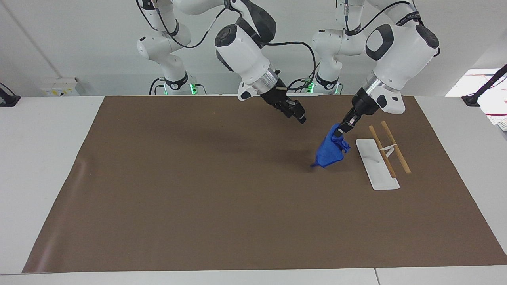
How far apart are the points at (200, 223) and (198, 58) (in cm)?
129.3
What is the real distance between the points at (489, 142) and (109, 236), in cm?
163.6
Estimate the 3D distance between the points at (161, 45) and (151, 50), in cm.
5.1
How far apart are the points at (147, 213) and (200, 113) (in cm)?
50.6
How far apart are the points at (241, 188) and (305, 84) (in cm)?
80.9
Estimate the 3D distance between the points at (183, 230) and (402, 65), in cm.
81.8
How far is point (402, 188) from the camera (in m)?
0.961
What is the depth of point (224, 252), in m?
0.809
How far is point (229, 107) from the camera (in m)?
1.202
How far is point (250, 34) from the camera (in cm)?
63.9
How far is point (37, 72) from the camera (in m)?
1.767
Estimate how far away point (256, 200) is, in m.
0.921
